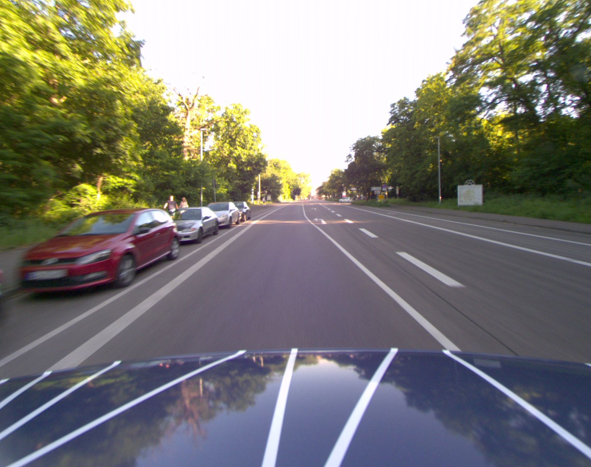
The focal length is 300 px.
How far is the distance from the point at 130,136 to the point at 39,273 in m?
13.1

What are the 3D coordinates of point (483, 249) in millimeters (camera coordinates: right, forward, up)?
(5754, 9162, -453)

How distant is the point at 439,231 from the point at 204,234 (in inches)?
398

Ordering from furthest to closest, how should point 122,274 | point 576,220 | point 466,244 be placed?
point 576,220 > point 466,244 > point 122,274

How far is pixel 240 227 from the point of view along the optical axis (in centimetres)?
1784

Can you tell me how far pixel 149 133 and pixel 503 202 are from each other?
29559 mm

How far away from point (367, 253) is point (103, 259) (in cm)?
638

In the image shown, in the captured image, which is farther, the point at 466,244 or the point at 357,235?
the point at 357,235

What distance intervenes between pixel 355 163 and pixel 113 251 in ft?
162

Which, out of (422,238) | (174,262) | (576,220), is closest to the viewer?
(174,262)

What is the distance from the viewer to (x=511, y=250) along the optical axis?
900cm

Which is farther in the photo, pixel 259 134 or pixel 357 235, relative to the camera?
pixel 259 134

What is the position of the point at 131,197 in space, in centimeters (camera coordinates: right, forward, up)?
(-1142, 2031, 259)

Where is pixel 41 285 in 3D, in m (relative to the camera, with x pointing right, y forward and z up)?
(-3.90, 4.62, -0.78)

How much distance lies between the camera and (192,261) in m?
8.34

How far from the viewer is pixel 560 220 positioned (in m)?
17.2

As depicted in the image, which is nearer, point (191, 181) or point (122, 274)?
point (122, 274)

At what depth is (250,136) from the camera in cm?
4980

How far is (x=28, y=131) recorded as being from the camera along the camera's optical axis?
10.6 m

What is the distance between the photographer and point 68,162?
637 inches

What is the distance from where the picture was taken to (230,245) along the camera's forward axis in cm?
1114

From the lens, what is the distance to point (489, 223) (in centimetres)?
1848

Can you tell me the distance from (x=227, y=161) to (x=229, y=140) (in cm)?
378
